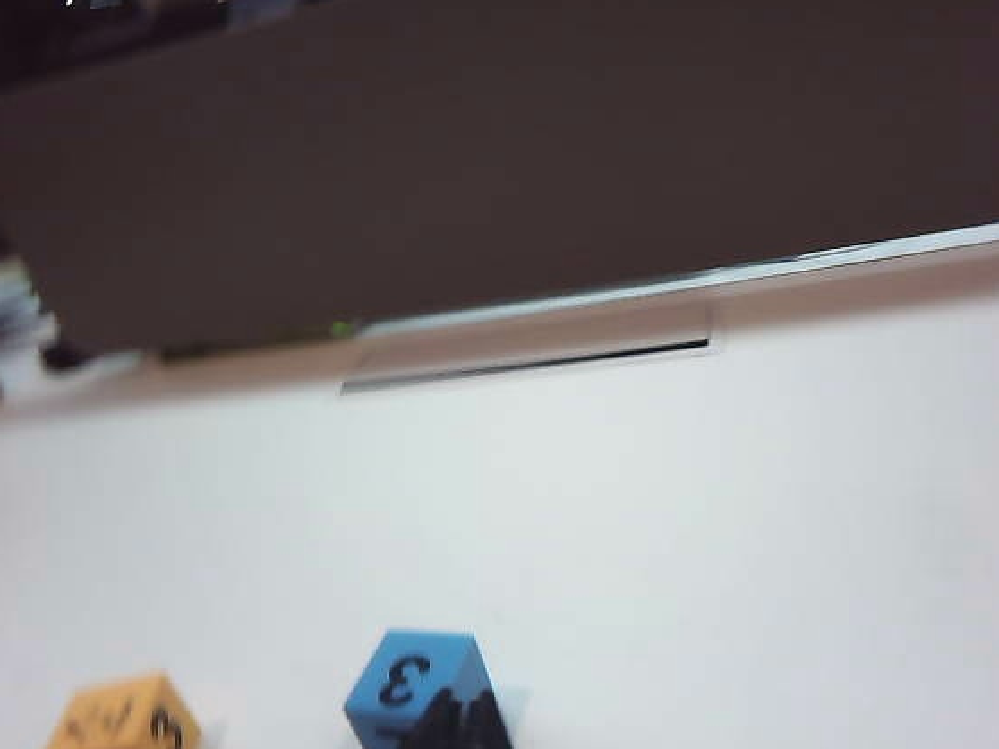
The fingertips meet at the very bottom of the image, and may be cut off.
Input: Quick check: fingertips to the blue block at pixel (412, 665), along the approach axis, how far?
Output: The axial distance from the jaws to the blue block at pixel (412, 665) is 208mm.
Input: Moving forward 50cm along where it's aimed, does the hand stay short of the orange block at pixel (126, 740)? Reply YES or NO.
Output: NO
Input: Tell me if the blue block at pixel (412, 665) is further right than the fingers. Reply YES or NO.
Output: NO
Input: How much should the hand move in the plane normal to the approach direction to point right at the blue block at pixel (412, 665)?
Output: The in-plane displacement from the gripper axis to the blue block at pixel (412, 665) amounts to 59mm to the left and 231mm down.
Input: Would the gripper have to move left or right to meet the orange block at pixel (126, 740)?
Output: Relative to the gripper, the orange block at pixel (126, 740) is on the left.
